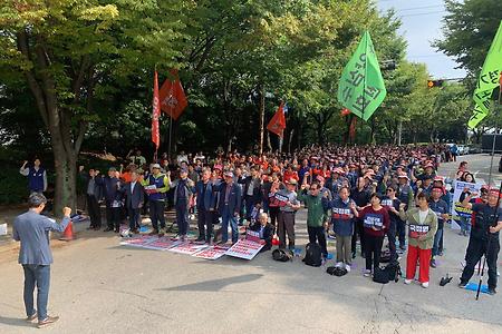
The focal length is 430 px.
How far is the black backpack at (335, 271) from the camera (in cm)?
810.5
